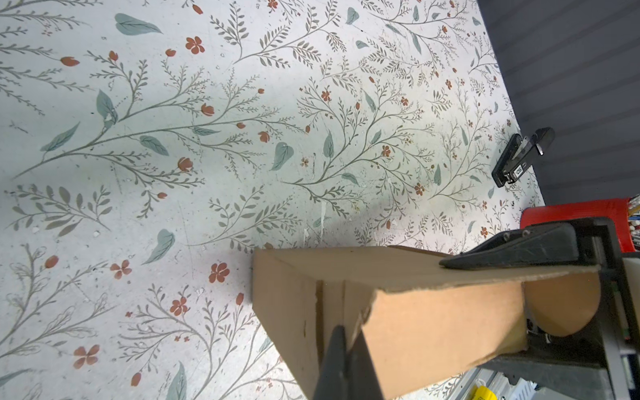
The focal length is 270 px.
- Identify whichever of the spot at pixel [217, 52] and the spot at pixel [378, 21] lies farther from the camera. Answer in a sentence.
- Comparing the spot at pixel [217, 52] with the spot at pixel [378, 21], the object at greater depth is the spot at pixel [378, 21].
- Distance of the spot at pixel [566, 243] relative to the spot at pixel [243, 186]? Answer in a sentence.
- The direct distance between the spot at pixel [243, 186] and the spot at pixel [566, 243] works out to 0.252 m.
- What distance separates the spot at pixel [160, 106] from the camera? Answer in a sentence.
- Measured from the camera, the spot at pixel [160, 106] is 0.244 m away.
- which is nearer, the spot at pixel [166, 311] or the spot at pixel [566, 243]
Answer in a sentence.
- From the camera's viewpoint, the closer of the spot at pixel [166, 311] and the spot at pixel [566, 243] is the spot at pixel [566, 243].
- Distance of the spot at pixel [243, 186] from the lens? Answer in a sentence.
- The depth at the spot at pixel [243, 186] is 0.268 m.
